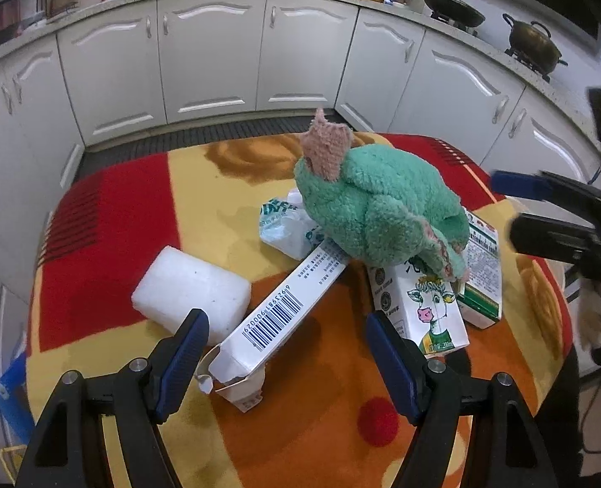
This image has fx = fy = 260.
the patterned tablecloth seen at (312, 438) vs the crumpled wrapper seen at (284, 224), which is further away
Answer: the crumpled wrapper
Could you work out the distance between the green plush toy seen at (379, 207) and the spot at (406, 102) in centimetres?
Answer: 106.1 centimeters
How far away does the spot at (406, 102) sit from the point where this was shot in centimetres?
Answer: 89.3 centimeters
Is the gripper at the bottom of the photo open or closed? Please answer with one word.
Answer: Open
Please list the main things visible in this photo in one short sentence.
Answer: The photo shows a green fuzzy cloth item, several cartons, a crumpled wrapper, a white block, a colourful table covering, dark gripper fingers, white cabinets and cookware.
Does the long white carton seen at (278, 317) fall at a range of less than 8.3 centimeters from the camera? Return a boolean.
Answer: false
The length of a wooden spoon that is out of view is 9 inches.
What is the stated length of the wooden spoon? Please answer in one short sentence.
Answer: The stated length of the wooden spoon is 9 inches.
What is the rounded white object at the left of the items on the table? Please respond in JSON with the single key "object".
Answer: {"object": "white block"}
